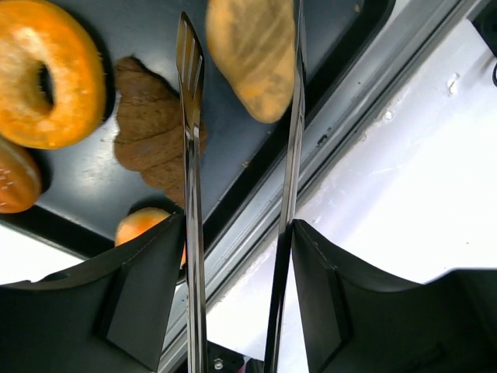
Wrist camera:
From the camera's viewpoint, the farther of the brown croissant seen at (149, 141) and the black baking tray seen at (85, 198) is the black baking tray.
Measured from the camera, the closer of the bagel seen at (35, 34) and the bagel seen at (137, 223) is the bagel seen at (35, 34).
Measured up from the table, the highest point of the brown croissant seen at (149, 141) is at 4.5cm.
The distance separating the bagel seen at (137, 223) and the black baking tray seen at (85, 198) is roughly 5.8cm.
